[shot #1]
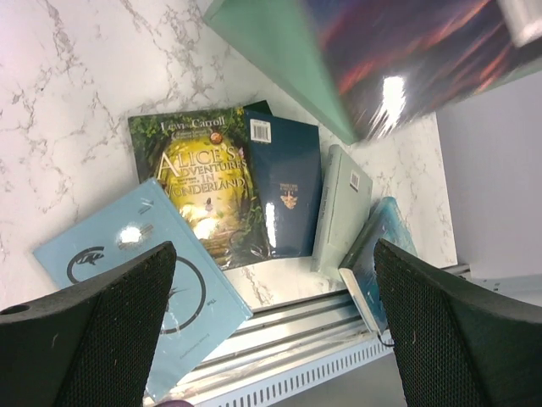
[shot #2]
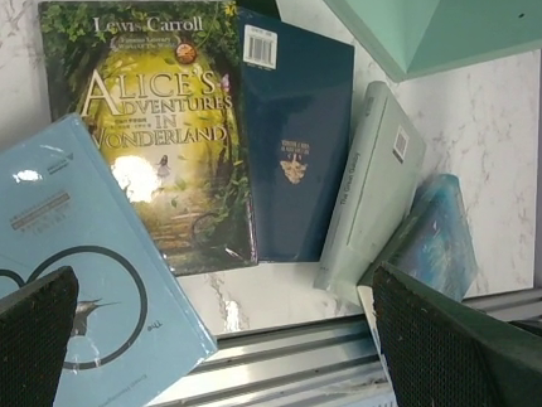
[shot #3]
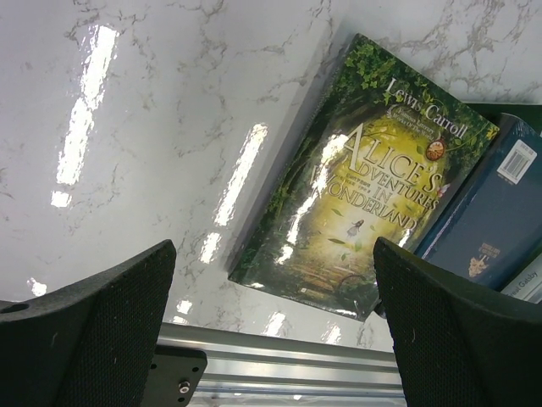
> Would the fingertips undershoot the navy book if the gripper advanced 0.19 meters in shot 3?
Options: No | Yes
No
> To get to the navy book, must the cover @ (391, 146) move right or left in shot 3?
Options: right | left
right
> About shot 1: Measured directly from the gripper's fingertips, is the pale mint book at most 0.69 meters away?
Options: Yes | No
Yes
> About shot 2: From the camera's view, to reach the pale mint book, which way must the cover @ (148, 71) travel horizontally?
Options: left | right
left
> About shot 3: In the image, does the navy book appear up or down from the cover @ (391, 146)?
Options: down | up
down
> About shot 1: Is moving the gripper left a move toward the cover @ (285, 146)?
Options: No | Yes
No
